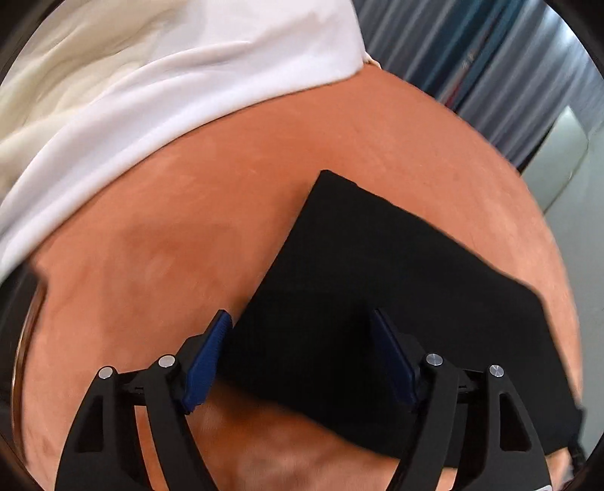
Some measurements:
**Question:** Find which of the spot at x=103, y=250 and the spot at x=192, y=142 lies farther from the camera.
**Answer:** the spot at x=192, y=142

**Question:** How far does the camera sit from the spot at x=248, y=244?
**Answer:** 14.1 centimeters

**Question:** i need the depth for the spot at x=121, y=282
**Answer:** 10.4 centimeters

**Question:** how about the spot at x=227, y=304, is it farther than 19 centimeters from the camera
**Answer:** no

